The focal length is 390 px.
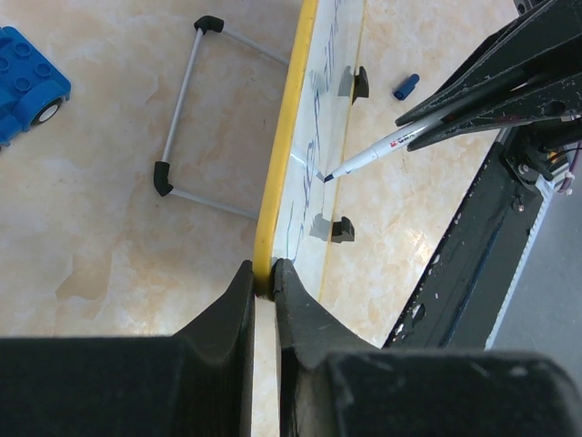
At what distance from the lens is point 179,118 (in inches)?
11.91

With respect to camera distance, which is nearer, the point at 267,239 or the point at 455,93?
the point at 267,239

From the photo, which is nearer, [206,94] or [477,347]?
[206,94]

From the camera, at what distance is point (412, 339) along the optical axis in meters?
0.406

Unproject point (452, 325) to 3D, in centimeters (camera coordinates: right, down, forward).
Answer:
(17.5, 11.6, 43.8)

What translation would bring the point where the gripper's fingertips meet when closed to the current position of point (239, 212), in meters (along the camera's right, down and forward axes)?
(-0.032, -0.024, 0.166)

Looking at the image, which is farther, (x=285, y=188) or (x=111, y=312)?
(x=111, y=312)

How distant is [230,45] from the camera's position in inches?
13.20

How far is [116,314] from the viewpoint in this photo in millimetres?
261

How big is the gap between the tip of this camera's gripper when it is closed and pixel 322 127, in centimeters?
9.2

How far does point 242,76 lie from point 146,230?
157 millimetres

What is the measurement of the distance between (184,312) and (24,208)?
0.419 feet

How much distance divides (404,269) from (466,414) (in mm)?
398

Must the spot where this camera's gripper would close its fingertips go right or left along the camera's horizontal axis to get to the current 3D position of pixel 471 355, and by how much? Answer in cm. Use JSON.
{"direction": "right", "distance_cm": 2.5}

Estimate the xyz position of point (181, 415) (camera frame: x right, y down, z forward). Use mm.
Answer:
(-9, 16, 30)

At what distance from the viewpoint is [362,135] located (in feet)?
1.335

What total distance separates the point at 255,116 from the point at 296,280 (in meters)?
0.241

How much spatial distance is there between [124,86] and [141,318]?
17.0cm

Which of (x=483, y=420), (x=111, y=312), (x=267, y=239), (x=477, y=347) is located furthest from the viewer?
(x=477, y=347)

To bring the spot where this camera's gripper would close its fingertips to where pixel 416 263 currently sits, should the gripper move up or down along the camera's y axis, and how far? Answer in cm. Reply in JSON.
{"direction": "down", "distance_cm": 2.8}

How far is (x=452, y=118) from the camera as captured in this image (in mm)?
225

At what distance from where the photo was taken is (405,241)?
42.1 cm

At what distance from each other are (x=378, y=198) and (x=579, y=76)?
0.239 metres

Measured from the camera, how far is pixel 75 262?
0.826 ft

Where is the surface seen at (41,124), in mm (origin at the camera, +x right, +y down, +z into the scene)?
(-167, -63, 250)

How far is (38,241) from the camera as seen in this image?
242 millimetres

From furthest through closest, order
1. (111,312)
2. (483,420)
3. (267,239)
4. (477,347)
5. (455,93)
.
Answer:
(477,347), (111,312), (455,93), (267,239), (483,420)
